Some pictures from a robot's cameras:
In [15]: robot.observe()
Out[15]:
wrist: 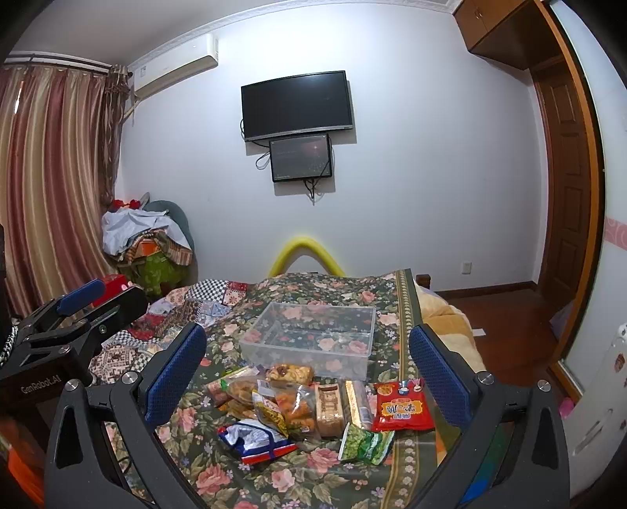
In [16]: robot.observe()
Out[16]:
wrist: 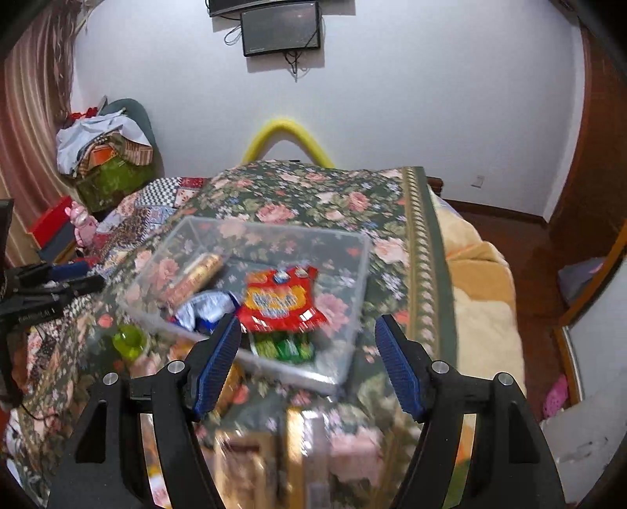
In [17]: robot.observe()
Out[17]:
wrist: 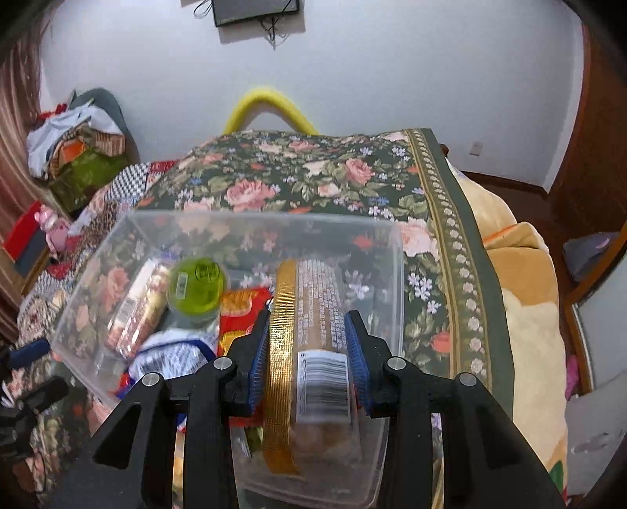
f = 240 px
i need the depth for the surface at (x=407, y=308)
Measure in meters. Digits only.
0.18
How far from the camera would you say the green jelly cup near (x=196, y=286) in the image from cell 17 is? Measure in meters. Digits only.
0.17
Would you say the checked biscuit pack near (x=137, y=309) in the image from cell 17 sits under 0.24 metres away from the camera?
yes
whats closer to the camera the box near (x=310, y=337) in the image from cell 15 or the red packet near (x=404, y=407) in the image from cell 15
red packet
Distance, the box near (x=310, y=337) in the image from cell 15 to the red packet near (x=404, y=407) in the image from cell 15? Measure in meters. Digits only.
0.30
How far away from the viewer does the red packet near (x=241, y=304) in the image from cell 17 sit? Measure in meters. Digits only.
0.15
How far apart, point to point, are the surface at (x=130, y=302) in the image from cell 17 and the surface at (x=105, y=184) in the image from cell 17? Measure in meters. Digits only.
1.39
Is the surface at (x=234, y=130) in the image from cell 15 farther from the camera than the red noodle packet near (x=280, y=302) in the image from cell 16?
yes
